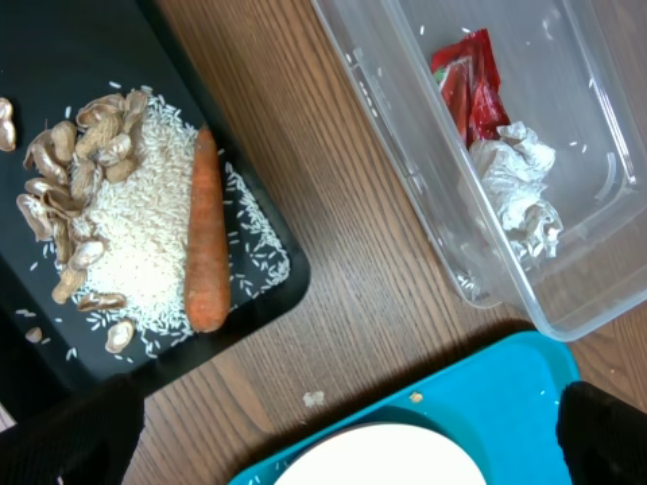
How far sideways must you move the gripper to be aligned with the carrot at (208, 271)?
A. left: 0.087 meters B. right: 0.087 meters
A
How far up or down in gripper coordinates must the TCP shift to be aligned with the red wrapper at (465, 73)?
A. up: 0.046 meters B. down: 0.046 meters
A
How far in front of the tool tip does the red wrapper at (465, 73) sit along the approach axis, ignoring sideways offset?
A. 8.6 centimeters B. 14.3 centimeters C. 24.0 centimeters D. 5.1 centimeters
C
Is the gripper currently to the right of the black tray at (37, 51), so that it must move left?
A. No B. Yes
B
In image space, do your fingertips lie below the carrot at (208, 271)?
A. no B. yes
B
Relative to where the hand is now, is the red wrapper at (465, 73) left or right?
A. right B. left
A
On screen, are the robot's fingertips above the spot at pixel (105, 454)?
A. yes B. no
A
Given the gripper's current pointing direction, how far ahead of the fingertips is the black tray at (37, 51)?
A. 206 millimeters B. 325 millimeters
A
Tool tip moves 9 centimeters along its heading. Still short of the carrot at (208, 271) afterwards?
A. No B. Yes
B
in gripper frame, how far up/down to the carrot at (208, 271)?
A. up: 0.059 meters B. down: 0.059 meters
B
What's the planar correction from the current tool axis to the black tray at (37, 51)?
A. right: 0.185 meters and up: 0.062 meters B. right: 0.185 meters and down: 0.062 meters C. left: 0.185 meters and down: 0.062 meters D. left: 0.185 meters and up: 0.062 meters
D
